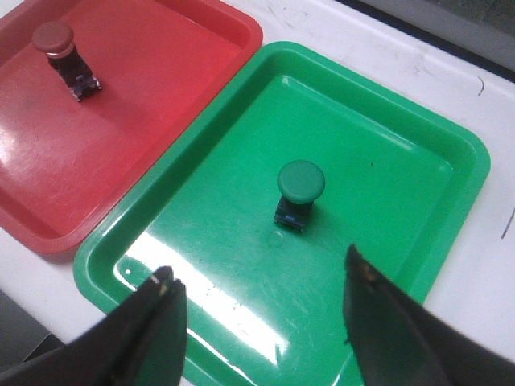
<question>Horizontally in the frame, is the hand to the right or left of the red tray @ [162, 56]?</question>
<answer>right</answer>
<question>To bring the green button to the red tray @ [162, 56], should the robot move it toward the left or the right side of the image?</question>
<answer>left</answer>
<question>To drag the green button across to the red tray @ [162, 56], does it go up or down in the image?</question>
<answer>up</answer>
